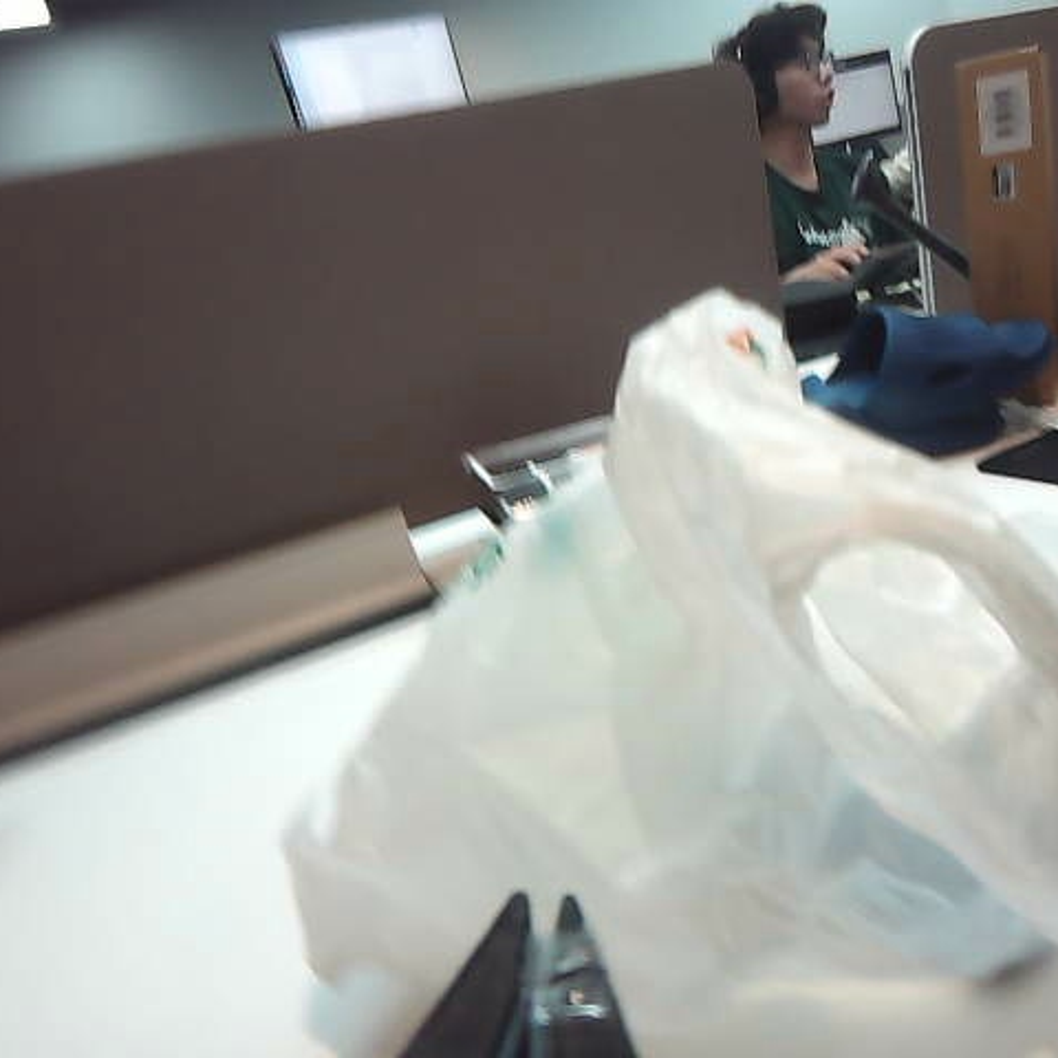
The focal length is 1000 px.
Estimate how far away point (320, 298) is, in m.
0.742
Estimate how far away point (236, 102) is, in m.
4.285
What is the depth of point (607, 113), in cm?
82.8
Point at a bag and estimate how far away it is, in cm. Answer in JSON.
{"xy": [823, 717], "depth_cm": 23.9}
